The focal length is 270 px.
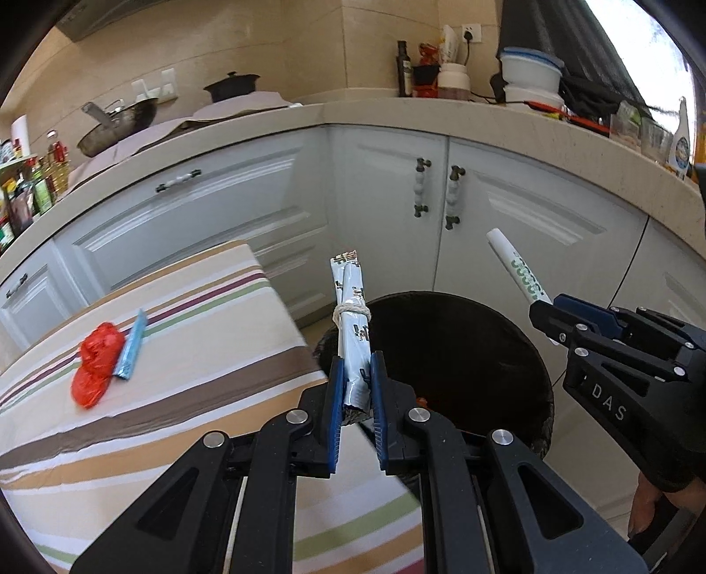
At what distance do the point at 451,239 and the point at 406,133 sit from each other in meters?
0.225

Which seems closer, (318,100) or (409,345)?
(409,345)

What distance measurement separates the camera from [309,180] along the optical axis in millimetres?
703

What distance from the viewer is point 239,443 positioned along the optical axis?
69 mm

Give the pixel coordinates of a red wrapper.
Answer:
(95, 366)

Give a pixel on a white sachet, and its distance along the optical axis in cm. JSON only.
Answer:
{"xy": [516, 269], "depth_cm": 16.2}

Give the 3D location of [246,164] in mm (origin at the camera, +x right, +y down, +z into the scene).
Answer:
(-273, -327, 576)

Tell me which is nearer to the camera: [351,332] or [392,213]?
[351,332]

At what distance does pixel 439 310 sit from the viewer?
1.178 feet

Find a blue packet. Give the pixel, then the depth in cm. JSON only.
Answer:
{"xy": [130, 346], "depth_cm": 19.7}

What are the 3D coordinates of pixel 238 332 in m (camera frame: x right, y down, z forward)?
(-0.107, 0.032, 0.227)

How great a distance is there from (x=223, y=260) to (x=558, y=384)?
1.888 feet

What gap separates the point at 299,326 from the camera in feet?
3.279

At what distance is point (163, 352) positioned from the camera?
0.209 metres

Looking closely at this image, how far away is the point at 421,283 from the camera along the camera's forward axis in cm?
62.7

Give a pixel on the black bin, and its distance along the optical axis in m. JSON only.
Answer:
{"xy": [464, 352], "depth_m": 0.361}

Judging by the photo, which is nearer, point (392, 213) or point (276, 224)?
point (392, 213)

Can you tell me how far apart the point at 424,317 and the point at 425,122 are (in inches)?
12.60

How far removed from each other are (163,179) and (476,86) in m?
1.009

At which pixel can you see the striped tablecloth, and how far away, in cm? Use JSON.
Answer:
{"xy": [199, 352], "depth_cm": 20.9}

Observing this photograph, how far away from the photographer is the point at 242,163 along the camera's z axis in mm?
567

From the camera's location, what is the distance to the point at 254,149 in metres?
0.562
